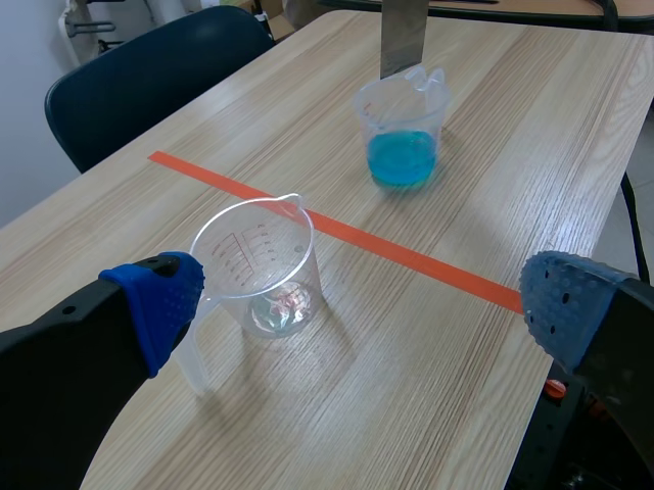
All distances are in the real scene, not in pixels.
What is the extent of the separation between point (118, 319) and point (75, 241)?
462 mm

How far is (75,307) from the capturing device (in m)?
0.076

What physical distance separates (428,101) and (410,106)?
2.4cm

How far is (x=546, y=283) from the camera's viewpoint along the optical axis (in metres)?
0.104

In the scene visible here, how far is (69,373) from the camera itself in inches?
2.79

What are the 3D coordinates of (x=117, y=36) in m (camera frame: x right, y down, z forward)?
(-1.180, -1.205, 2.200)

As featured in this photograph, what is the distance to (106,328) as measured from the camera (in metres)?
0.078

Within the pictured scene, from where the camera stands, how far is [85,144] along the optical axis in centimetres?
60.9

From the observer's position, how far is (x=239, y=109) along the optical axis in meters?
0.610

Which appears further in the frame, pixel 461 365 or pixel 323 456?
pixel 461 365

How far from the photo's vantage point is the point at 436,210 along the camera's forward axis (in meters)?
0.406

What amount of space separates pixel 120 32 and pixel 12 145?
930 millimetres

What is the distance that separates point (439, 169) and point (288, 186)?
0.566 feet

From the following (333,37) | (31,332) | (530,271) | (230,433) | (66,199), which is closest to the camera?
(31,332)

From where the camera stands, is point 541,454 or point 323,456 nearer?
point 323,456

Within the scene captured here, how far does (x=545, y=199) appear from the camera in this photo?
39.4 cm

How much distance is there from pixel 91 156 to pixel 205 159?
22.0cm

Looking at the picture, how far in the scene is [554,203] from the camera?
1.276 ft

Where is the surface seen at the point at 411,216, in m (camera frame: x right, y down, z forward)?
(0.082, -0.037, 0.406)

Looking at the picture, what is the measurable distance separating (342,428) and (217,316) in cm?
15.2

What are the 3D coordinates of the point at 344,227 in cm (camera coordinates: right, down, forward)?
(1.5, -2.7, 40.9)

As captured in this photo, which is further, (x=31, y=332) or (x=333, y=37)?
(x=333, y=37)

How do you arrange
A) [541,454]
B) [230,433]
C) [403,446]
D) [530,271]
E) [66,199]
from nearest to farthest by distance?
[530,271]
[403,446]
[230,433]
[541,454]
[66,199]
